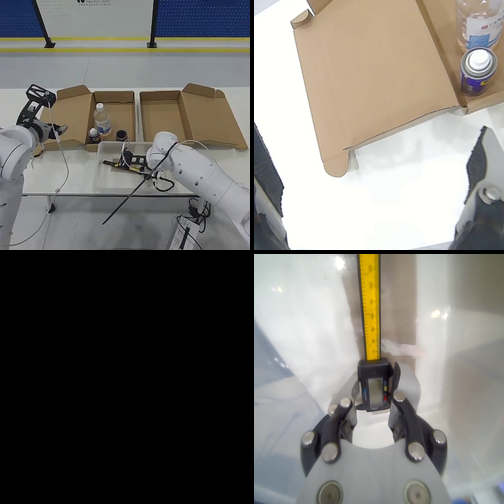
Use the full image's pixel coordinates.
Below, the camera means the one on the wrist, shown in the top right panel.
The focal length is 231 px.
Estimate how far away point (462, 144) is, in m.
0.372
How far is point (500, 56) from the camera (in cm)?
37.0
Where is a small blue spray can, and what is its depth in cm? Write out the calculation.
Pixel: (478, 71)
Opposite edges: (460, 71), (496, 71)
Size in pixels = 496 - 460 = 36 px
Physical size ~ 4.3 cm
Distance from the camera = focal length * physical size / size in pixels = 231 * 4.3 / 36 = 27.6 cm
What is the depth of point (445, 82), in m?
0.331
